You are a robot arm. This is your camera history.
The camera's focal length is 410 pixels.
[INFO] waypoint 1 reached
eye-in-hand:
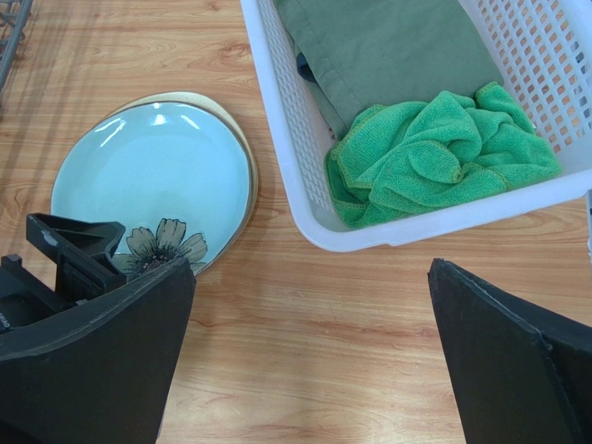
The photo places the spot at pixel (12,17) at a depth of 53.0 cm.
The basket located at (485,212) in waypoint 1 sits 28.0 cm from the camera.
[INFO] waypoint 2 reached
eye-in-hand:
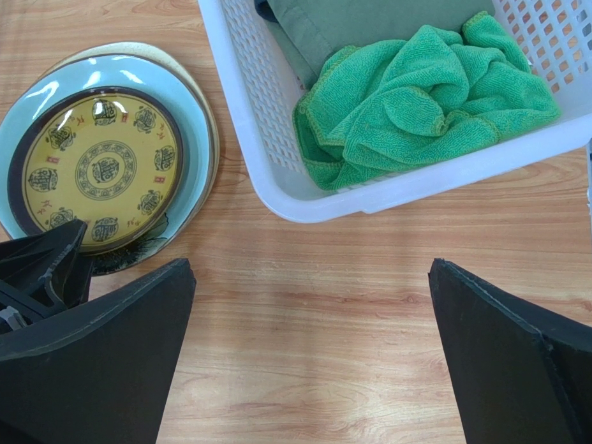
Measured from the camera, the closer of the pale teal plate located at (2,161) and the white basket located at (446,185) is the white basket.
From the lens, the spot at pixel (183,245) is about 37.5 cm away.
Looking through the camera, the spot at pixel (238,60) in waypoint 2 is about 28.1 cm away.
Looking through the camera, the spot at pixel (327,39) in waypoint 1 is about 39.9 cm away.
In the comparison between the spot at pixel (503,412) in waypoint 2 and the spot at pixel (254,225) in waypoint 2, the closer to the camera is the spot at pixel (503,412) in waypoint 2.
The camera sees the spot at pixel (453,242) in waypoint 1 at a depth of 38.2 cm.
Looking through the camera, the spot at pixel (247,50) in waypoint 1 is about 47.0 cm away.
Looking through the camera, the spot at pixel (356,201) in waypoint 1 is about 38.0 cm away.
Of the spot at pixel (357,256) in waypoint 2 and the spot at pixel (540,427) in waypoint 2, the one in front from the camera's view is the spot at pixel (540,427) in waypoint 2.
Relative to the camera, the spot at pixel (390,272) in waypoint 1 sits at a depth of 38.4 cm.
